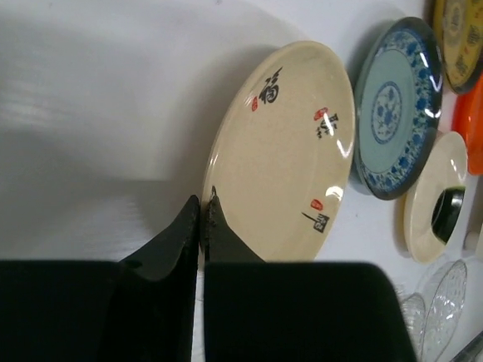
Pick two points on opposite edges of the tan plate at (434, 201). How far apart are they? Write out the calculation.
Physical size ≈ 14.9 cm
Edge pixels: (414, 259), (456, 133)
Size in pixels = sqrt((456 - 414)^2 + (259 - 133)^2) = 133 px
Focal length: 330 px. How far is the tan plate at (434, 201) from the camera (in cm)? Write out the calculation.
Distance from the camera = focal length * physical size / size in pixels = 330 * 14.9 / 133 = 37.0 cm
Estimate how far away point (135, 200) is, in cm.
15.7
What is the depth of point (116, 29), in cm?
13.9
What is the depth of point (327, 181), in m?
0.238
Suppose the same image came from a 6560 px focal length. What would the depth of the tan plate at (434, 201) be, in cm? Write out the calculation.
Distance from the camera = focal length * physical size / size in pixels = 6560 * 14.9 / 133 = 734.9 cm
